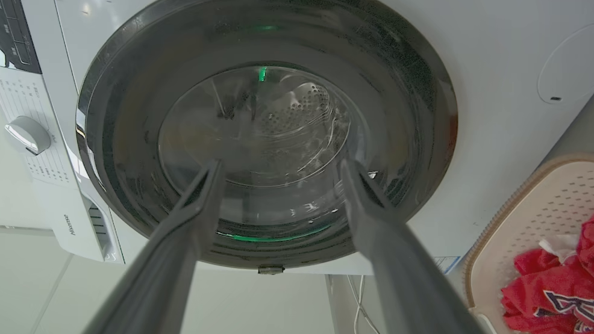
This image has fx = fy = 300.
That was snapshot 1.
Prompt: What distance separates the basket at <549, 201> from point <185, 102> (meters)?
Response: 0.510 m

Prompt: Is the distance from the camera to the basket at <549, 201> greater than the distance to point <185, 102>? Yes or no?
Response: yes

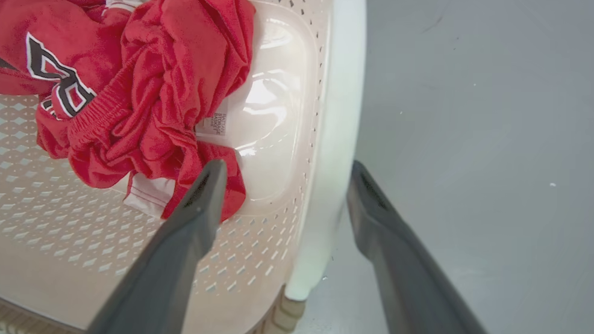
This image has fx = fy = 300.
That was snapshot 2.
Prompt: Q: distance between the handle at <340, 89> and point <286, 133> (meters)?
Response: 0.174 m

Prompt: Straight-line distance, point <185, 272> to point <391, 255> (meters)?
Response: 0.052 m

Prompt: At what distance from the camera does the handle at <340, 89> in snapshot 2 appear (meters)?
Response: 0.092 m

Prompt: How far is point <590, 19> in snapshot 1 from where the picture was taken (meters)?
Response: 0.358 m

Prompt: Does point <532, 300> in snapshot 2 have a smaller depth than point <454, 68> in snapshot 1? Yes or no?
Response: yes

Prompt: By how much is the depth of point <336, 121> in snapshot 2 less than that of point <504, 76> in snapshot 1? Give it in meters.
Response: 0.303 m

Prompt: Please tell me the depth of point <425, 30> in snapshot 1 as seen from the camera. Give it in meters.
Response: 0.340 m

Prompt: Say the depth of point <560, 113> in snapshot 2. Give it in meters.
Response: 0.235 m

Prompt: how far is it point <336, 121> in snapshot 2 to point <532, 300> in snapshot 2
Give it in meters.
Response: 0.304 m

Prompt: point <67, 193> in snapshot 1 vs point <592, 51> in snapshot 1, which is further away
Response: point <67, 193> in snapshot 1

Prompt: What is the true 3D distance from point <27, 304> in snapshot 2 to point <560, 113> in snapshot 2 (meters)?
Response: 0.385 m

